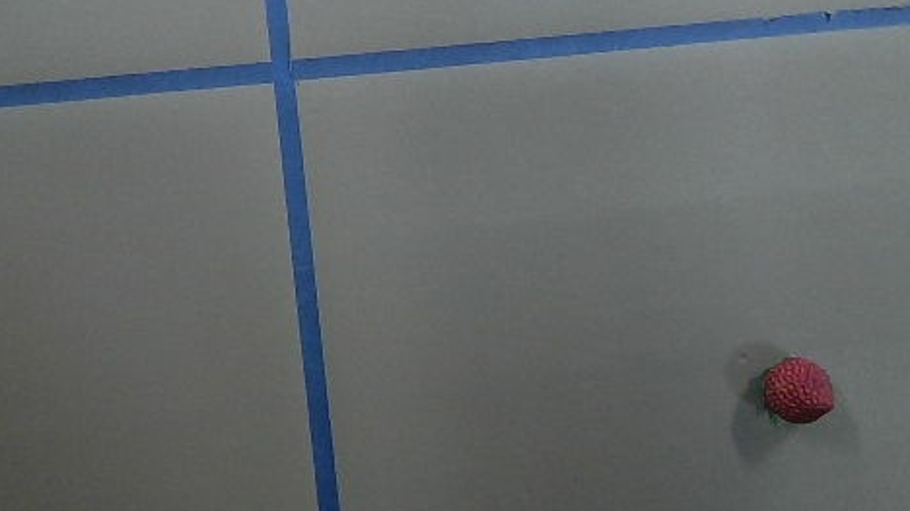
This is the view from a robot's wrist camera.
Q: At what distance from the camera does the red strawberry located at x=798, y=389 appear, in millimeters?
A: 415 millimeters
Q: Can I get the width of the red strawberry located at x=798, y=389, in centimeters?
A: 2.9 centimeters
